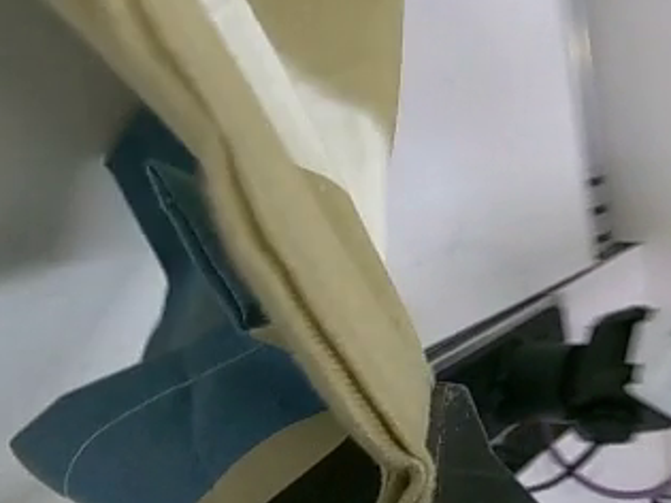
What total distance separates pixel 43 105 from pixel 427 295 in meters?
0.29

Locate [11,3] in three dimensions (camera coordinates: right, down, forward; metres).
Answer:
(-0.136, -0.105, 0.383)

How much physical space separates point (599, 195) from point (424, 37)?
0.33 metres

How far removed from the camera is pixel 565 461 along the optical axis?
70.4cm

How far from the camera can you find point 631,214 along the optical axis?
2.810ft

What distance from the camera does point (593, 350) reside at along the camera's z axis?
59.2cm

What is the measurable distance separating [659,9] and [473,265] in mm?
357

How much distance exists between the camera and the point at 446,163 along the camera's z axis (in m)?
0.61

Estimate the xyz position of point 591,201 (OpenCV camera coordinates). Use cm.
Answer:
(24.9, -4.9, 79.7)

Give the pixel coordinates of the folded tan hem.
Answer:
[286,209]

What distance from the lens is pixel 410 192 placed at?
0.58 meters

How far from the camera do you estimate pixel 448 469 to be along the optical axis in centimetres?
9.6

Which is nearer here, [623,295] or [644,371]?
[644,371]

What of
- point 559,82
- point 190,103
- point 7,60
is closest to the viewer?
point 190,103

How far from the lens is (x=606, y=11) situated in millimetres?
825

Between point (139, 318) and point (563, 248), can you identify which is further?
point (563, 248)

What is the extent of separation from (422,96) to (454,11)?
81 millimetres

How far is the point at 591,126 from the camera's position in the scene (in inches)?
32.01
